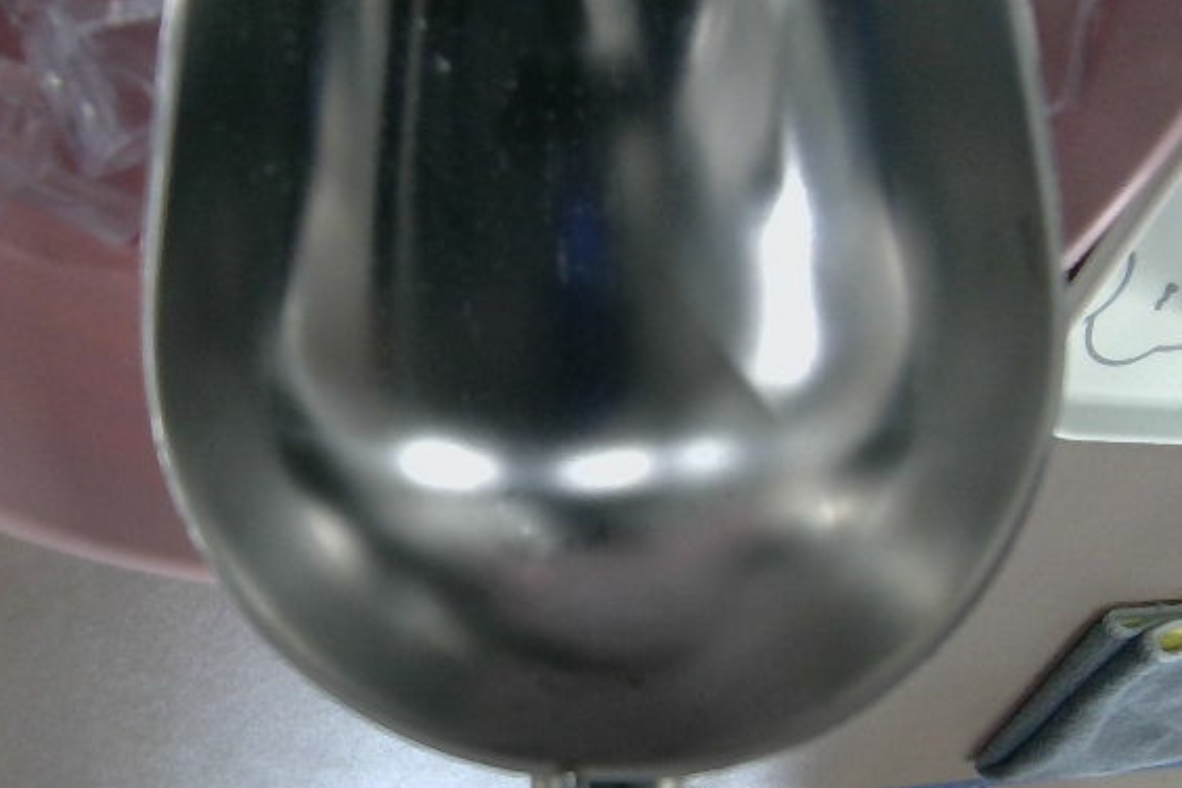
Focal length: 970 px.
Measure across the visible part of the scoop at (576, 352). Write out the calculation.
Actual size ≈ 9.9 cm
Edge pixels: (147, 352), (1057, 352)
Size in the image = 1057 - 147 = 910 px
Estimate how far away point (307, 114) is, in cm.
11.7
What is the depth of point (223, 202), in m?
0.113
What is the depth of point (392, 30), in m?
0.118
